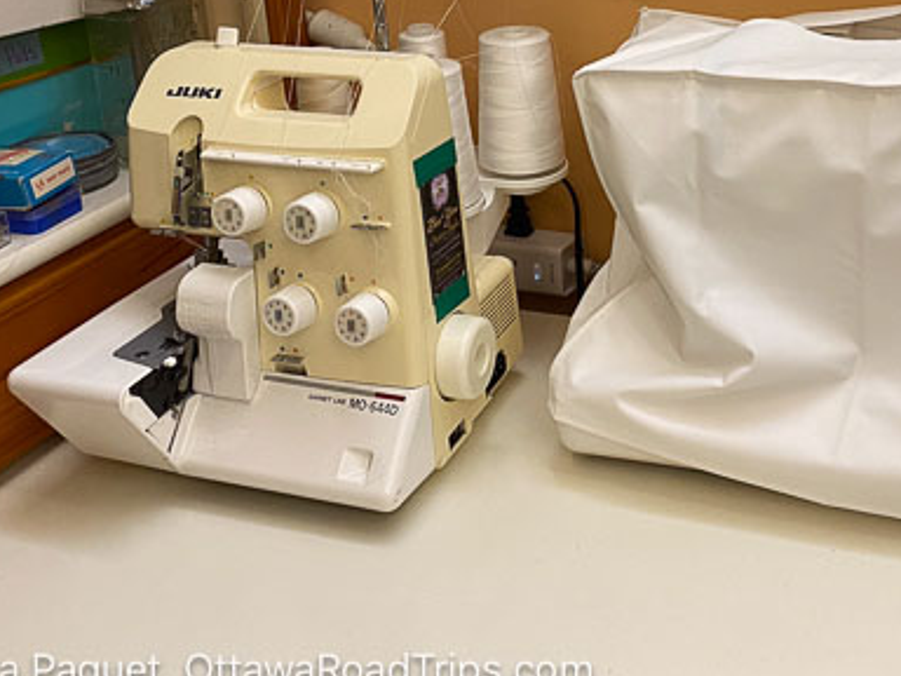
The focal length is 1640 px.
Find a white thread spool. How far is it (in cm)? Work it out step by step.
Pixel: (519, 111)
Edge pixels: (512, 26), (524, 191)
Size in the image = sqrt((524 - 512)^2 + (191 - 26)^2) = 165 px
Real size ≈ 12.7 cm
Distance = focal length * real size / size in the image = 1640 * 12.7 / 165 = 126.2 cm
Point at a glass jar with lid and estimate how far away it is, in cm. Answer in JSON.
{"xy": [134, 22], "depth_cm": 135.3}
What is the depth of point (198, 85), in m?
1.12
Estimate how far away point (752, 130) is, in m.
1.04
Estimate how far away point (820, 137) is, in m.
1.03
